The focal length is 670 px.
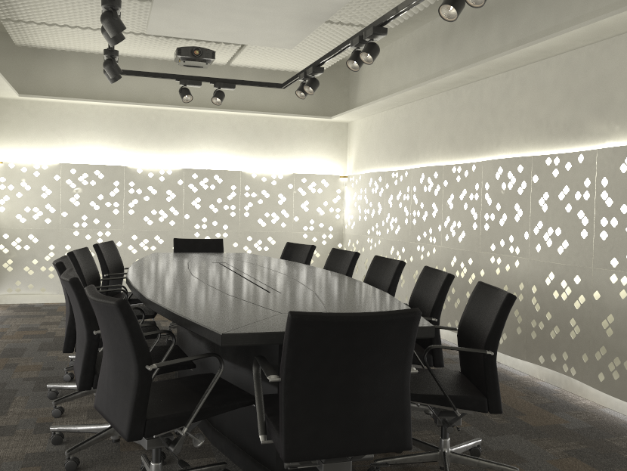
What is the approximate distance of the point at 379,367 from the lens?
203cm

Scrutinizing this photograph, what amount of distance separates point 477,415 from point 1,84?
4.79 m

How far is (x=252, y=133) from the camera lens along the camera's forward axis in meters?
7.40

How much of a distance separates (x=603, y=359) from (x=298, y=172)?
460 cm

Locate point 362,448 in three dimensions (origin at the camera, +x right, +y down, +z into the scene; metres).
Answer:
(0.15, 0.64, 2.02)

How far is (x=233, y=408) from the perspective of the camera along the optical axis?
2.29m

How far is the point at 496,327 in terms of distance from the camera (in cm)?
244

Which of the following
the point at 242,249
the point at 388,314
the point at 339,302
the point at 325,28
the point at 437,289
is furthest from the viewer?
the point at 242,249

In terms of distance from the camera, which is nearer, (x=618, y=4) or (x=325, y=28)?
(x=618, y=4)

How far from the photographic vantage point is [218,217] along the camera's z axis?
7212mm

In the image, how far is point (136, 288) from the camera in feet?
10.3

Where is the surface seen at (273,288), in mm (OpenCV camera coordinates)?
(-189, 253, 3229)

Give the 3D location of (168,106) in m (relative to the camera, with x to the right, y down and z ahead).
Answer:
(-1.49, -1.32, 6.90)

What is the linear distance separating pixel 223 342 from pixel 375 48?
7.51ft

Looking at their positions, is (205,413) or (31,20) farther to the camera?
(31,20)

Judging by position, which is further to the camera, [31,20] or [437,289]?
[31,20]

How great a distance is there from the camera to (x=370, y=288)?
10.9ft

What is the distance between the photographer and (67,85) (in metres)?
6.84

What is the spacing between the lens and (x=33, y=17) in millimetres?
5430

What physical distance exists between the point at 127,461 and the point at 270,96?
17.3 ft

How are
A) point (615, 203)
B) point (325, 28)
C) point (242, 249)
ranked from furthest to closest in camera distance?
point (242, 249), point (325, 28), point (615, 203)

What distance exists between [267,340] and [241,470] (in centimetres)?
84

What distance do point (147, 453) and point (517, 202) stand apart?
8.98 ft
